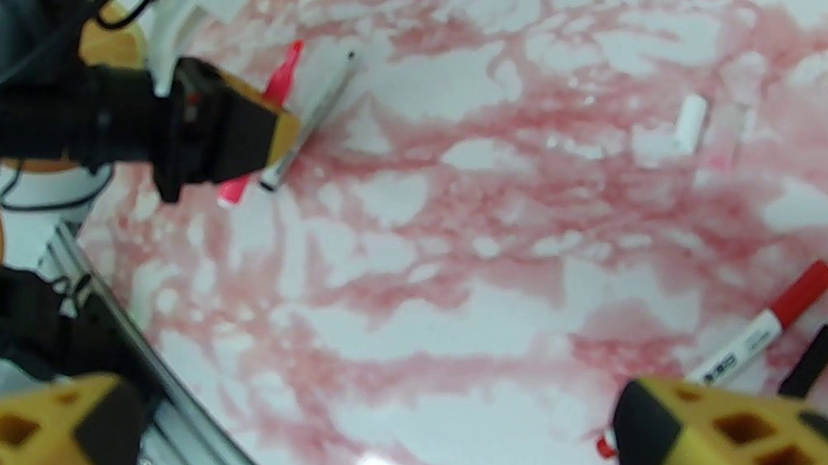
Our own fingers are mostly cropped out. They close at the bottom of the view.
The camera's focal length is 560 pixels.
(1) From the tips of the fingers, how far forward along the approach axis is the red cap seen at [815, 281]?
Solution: about 85 mm
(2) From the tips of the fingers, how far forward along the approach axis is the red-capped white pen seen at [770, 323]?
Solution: about 81 mm
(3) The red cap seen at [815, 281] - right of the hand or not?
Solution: yes
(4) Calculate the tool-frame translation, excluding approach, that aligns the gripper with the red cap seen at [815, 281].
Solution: 206 mm right, 59 mm down
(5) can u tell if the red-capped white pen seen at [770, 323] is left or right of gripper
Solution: right
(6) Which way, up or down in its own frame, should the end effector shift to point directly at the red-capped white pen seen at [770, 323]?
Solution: down
